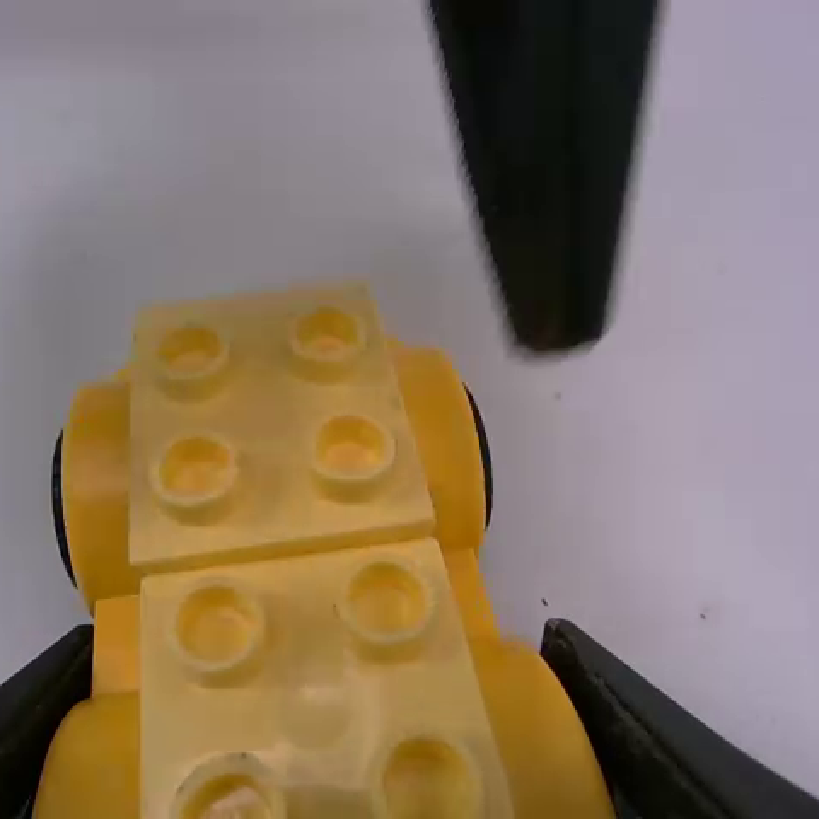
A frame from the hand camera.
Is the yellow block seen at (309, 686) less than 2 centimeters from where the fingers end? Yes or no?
No.
